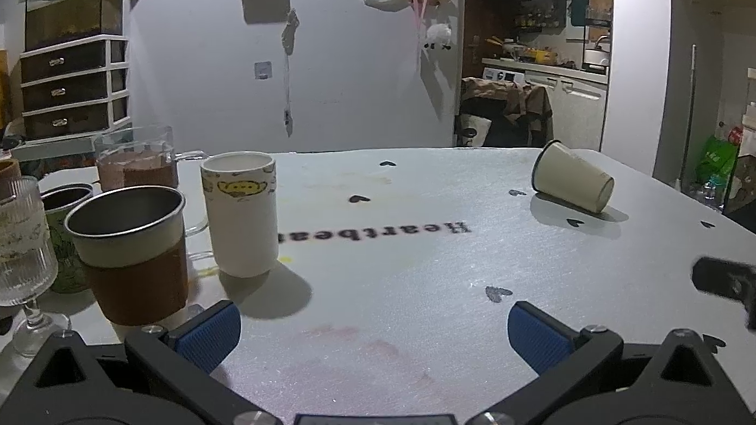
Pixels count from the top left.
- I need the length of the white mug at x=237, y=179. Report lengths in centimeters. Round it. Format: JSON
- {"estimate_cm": 11}
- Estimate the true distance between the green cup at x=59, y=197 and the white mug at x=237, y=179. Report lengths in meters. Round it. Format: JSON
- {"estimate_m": 0.21}
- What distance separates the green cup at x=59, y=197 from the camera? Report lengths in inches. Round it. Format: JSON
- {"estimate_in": 12}
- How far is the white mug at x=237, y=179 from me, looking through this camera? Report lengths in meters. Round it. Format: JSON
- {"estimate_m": 0.31}
